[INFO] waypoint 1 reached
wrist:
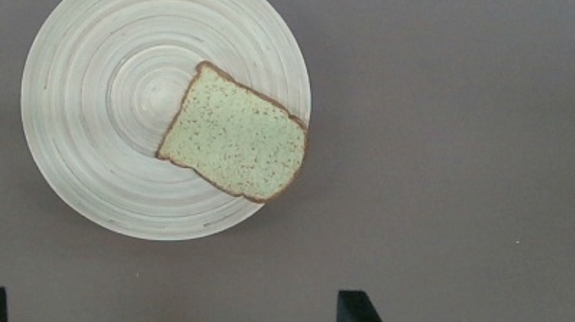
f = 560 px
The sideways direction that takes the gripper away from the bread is left.
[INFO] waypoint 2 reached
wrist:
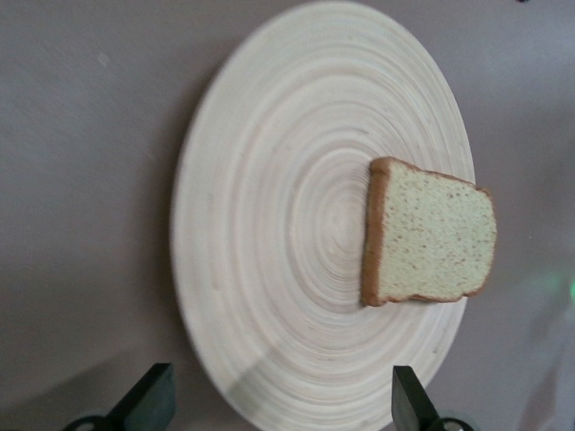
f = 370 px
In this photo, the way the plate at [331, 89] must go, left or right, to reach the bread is right.
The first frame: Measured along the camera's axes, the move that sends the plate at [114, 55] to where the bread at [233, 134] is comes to 12 centimetres to the right, 8 centimetres down and 1 centimetre back.
